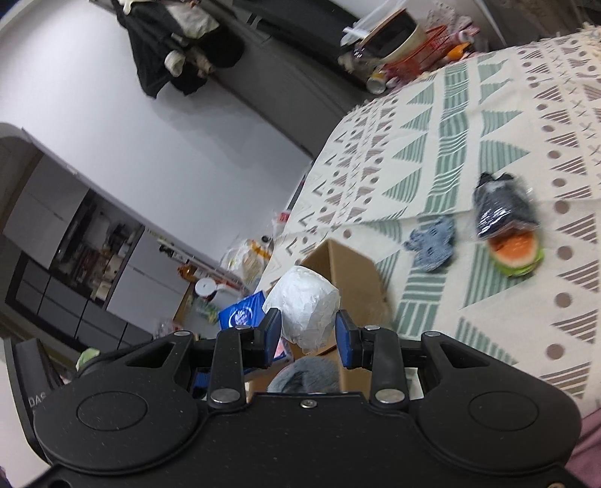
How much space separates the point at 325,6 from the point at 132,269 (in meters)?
2.35

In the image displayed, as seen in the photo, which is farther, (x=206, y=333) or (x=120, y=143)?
(x=206, y=333)

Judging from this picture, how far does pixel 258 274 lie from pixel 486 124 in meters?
1.18

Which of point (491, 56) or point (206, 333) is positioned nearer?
point (491, 56)

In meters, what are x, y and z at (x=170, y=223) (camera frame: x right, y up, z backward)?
(-0.688, 0.120, -1.276)

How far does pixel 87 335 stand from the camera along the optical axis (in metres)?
2.09

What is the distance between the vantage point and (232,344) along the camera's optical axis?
8.3 cm

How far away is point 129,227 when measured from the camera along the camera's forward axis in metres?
2.28

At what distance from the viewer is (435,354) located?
0.07 metres

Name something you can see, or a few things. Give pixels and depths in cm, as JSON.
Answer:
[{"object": "blue-grey cloth", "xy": [431, 244], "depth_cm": 28.6}, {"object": "crinkled white paper roll", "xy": [306, 311], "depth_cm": 13.0}]

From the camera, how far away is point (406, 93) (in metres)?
0.52

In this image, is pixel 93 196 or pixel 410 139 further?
pixel 93 196

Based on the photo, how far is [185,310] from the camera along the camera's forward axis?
2.31 m

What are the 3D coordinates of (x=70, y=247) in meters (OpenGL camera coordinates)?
(-2.289, 0.004, -1.968)

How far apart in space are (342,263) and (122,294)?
243.3 cm

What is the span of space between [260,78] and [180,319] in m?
2.05

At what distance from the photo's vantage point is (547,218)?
19.6cm

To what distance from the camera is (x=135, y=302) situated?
210.0 cm
